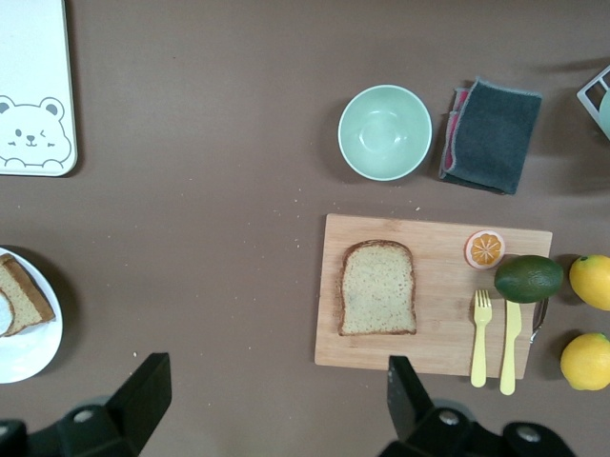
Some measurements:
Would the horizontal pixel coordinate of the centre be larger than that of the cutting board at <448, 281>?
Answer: no
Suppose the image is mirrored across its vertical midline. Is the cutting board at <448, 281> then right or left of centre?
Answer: left
